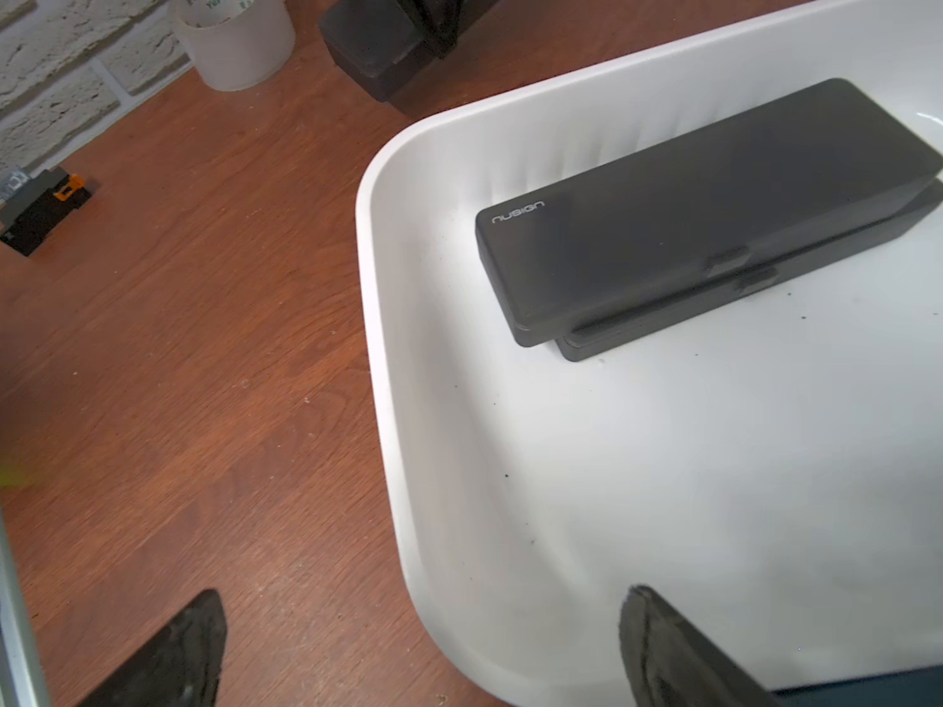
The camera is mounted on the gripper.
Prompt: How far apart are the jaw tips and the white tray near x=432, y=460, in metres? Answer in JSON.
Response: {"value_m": 0.088}

